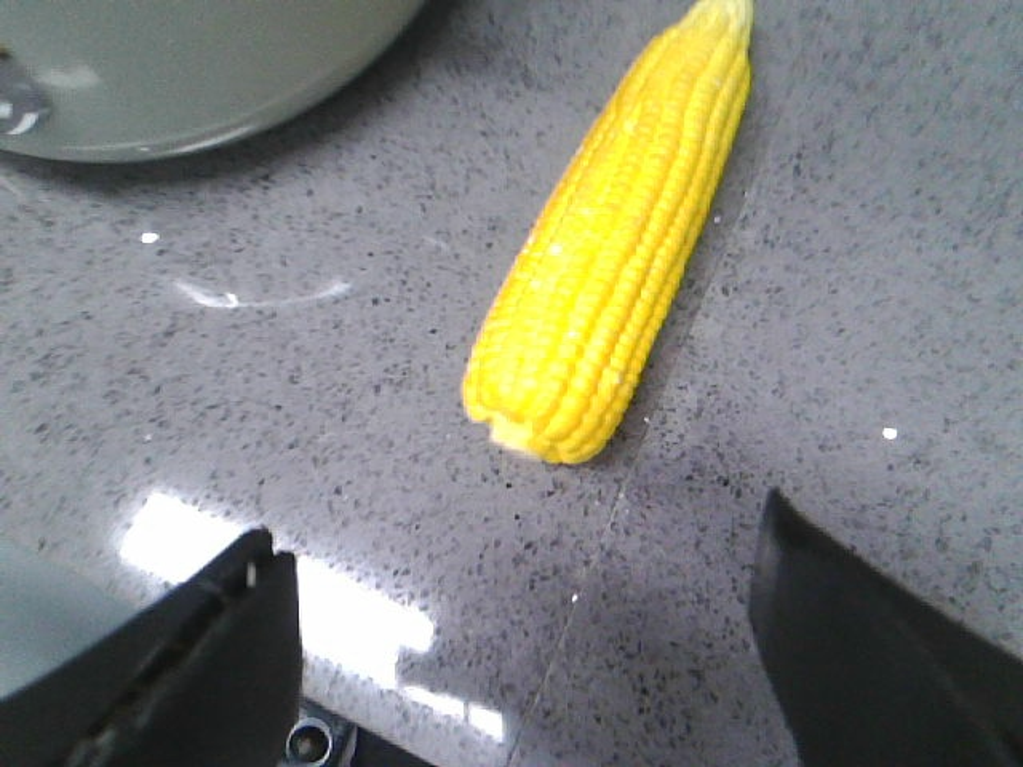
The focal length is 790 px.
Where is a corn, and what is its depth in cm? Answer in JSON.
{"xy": [581, 307], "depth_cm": 22.8}
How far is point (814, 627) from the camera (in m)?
0.10
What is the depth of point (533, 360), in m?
0.23
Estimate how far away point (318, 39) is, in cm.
25.5
